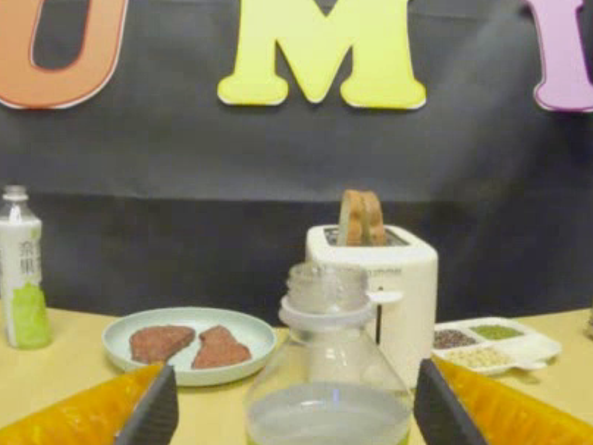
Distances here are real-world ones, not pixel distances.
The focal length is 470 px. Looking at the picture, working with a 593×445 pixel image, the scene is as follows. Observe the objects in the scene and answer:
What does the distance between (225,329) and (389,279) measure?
25.9 centimetres

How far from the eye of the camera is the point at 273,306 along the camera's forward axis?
746 mm

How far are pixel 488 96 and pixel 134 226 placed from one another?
640 millimetres

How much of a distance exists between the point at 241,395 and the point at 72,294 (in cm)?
42.7

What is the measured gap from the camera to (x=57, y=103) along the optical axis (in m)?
0.691

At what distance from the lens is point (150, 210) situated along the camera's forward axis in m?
0.720

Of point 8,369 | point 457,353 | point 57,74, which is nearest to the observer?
point 8,369

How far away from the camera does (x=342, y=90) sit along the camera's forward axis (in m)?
0.733

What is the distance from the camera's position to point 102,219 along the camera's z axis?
71.4cm

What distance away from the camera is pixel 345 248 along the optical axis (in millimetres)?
454

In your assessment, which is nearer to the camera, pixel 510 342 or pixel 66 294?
pixel 510 342

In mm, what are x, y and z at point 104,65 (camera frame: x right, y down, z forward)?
(-319, -290, 695)

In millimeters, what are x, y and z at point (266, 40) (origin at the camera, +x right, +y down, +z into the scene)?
(-50, -340, 721)

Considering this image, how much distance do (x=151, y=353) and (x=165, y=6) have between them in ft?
2.033

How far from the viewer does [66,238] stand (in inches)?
27.97

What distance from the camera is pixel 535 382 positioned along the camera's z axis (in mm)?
433

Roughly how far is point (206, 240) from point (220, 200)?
0.245 ft

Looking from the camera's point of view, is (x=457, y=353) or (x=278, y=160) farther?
(x=278, y=160)

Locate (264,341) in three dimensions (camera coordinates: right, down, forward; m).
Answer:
(-0.038, 0.166, 0.557)

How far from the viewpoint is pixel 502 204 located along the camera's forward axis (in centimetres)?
75.7

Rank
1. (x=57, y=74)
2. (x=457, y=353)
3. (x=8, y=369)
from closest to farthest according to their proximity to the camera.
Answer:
(x=8, y=369)
(x=457, y=353)
(x=57, y=74)

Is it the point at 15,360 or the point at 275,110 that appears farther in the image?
the point at 275,110

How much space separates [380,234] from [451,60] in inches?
17.51
